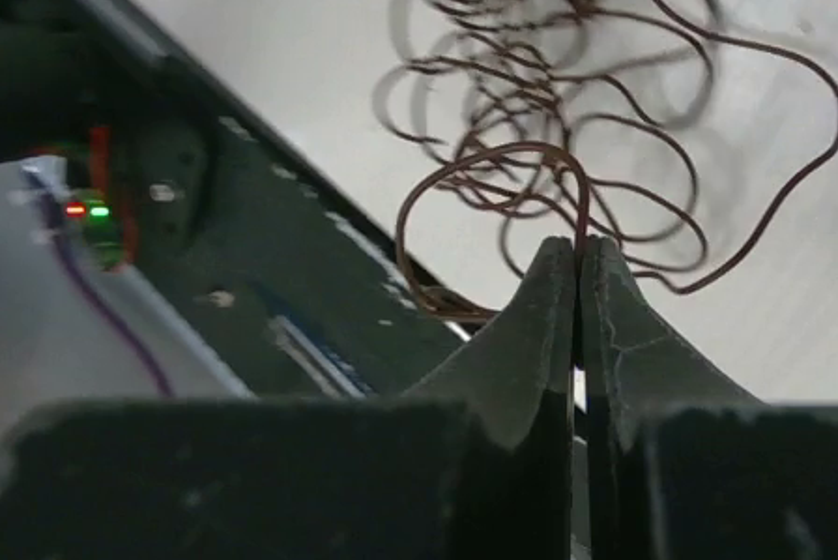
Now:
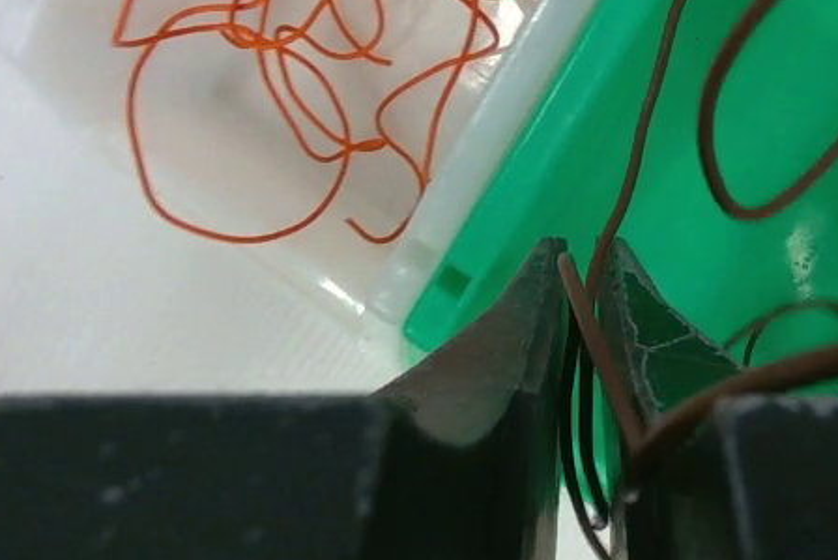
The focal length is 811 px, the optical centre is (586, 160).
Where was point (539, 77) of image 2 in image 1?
out of view
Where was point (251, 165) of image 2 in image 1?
out of view
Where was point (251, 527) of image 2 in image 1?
on the gripper
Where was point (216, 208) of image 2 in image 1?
out of view
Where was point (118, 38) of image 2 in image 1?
out of view
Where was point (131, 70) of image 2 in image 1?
out of view
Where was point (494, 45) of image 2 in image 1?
out of view
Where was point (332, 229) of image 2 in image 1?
out of view
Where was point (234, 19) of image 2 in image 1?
out of view
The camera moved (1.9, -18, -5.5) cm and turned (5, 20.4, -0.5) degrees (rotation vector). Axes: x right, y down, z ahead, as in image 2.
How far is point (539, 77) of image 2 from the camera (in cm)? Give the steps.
In image 1: out of view, so can't triangulate
Estimated depth ≈ 16.7 cm
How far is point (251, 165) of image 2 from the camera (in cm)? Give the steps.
In image 1: out of view, so can't triangulate
Estimated depth ≈ 25.3 cm
